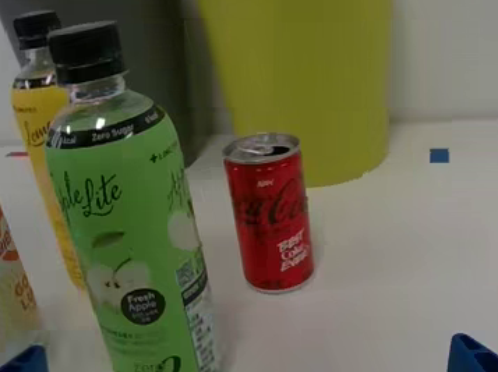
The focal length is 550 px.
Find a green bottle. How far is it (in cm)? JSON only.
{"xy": [119, 176], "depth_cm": 23.6}
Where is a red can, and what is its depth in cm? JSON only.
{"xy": [268, 194], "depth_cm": 35.2}
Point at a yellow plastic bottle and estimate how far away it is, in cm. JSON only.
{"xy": [35, 95], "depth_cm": 36.0}
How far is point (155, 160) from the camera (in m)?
0.243
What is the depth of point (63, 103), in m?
0.357
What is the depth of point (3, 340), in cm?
32.9
